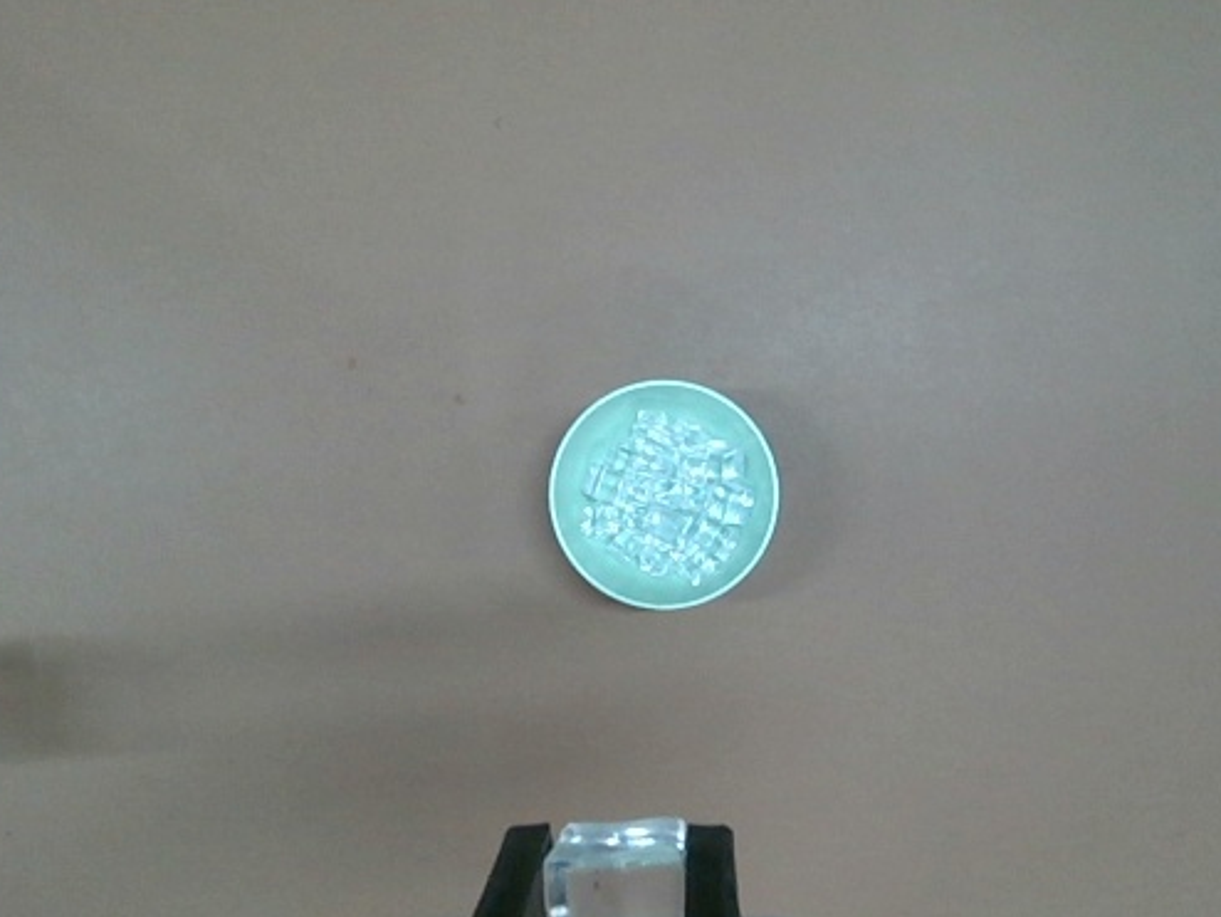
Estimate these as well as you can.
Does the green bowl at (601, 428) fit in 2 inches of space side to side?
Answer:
no
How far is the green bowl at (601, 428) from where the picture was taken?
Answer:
577 millimeters
